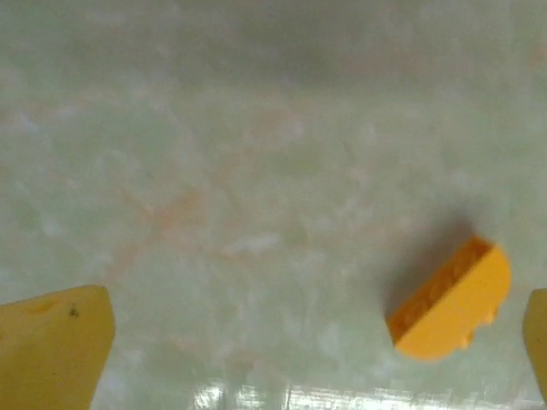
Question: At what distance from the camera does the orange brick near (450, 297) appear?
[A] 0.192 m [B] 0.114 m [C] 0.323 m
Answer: A

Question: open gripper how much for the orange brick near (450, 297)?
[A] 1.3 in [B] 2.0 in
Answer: A

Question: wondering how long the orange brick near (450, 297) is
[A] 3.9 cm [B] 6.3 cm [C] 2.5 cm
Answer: B

